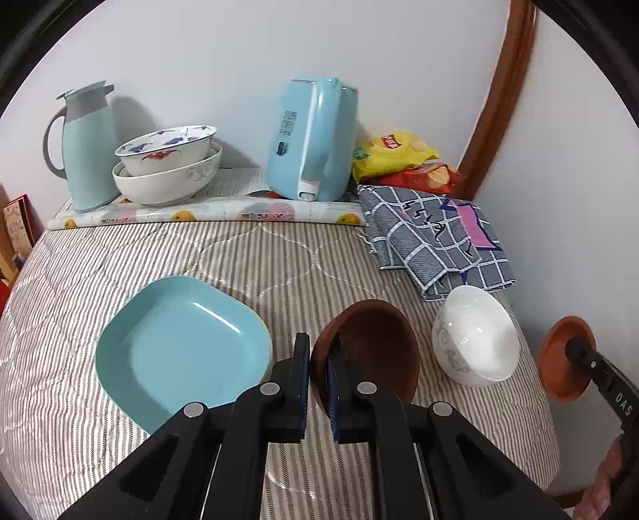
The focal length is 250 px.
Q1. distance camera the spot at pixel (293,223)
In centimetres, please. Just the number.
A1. 36

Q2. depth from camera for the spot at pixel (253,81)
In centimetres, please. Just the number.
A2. 34

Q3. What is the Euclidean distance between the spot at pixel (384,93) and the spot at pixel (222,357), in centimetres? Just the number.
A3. 54

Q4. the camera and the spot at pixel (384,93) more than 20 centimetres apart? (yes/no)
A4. Yes

